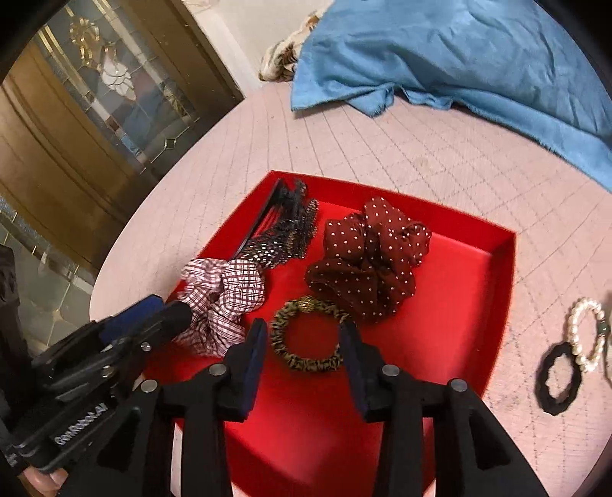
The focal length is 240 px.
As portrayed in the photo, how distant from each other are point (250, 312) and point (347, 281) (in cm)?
8.4

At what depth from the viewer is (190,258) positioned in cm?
26.4

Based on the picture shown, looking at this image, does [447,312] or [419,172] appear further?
[419,172]

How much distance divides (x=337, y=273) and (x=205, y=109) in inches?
40.13

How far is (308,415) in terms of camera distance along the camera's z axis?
5.20 inches

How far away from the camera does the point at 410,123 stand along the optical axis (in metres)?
0.27

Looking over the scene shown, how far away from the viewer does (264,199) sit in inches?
9.36

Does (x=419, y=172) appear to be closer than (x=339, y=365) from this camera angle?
No

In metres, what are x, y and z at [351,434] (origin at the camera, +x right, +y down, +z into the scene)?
(0.031, 0.107, 0.117)

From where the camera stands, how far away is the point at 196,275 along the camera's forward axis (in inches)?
7.01

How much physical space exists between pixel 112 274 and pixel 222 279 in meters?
0.36

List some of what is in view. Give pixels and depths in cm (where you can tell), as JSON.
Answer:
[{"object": "leopard-print fabric hair ring", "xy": [303, 335]}, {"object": "red cardboard tray", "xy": [497, 306], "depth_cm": 11.2}]

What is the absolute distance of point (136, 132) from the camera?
0.61 metres

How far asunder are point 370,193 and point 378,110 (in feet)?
0.70

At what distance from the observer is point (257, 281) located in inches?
6.83

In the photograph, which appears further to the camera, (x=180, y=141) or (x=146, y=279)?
(x=180, y=141)

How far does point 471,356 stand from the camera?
0.12 m

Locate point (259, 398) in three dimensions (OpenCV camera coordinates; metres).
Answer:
(-0.031, 0.097, 0.148)
